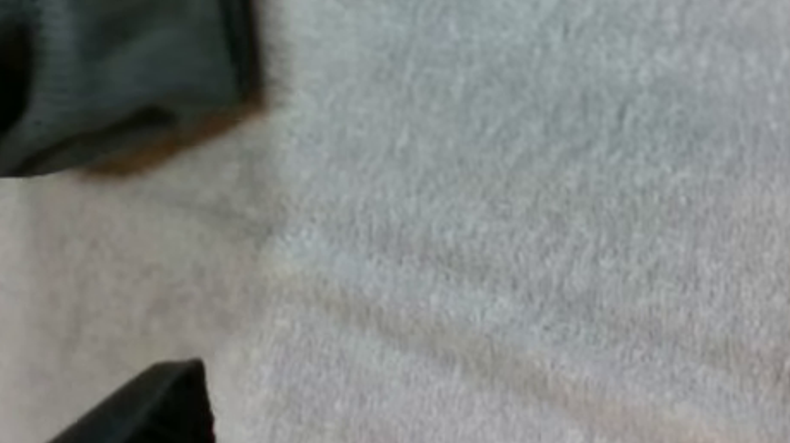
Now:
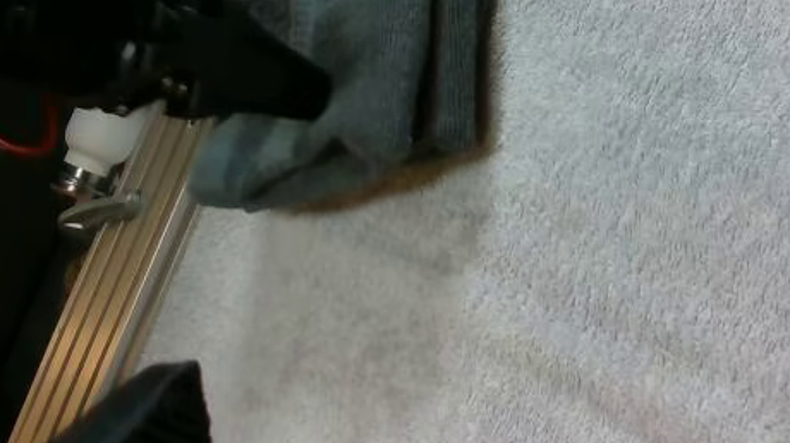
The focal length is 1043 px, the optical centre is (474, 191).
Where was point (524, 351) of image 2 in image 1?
[312, 286]
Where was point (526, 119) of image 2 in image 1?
[296, 50]
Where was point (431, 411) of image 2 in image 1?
[223, 359]
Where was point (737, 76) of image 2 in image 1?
out of view
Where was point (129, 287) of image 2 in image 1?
out of view
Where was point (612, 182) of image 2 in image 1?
[386, 107]
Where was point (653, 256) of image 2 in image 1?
[431, 176]
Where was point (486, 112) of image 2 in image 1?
[256, 47]
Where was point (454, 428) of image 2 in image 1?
[247, 374]
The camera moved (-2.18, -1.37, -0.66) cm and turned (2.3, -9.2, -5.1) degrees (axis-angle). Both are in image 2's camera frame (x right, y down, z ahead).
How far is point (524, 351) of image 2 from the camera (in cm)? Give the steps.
Match in image 1: (312, 286)
Lens distortion: small
Without the rotation = (312, 286) rotated by (-2.3, 9.2, 5.1) degrees = (471, 320)
Shift in x = 471 − 524 = -53 px
Pixels from centre = 471 − 474 = -3 px
Depth = (focal length × move right − pixels from centre × move ahead) / shift = (1043 × (-2.18) − (-3) × (-0.66)) / (-53) = (-2273.74 − 1.98) / (-53) = -2275.72 / (-53) = 42.9 cm
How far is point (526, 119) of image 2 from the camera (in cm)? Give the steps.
Match in image 1: (296, 50)
Lens distortion: small
Without the rotation = (296, 50) rotated by (-2.3, 9.2, 5.1) degrees = (477, 86)
Shift in x = 477 − 526 = -49 px
Pixels from centre = 477 − 474 = 3 px
Depth = (focal length × move right − pixels from centre × move ahead) / shift = (1043 × (-2.18) − 3 × (-0.66)) / (-49) = (-2273.74 − (-1.98)) / (-49) = -2271.76 / (-49) = 46.4 cm
